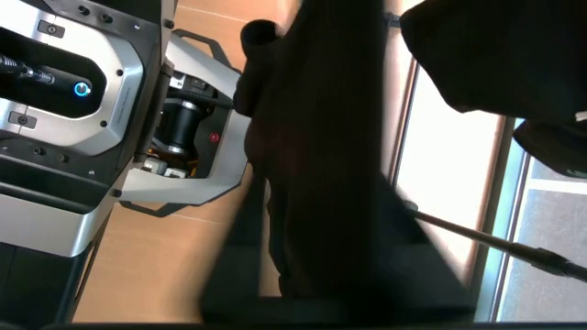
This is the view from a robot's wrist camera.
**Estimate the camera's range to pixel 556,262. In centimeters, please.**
43.5 cm

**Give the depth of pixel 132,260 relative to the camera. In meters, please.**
1.210 m

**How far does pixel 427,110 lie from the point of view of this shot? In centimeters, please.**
120.4 cm

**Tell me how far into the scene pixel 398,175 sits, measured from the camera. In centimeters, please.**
120.3 cm

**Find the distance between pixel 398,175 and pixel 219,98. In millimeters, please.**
760 mm

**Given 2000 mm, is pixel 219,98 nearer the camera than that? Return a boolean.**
true

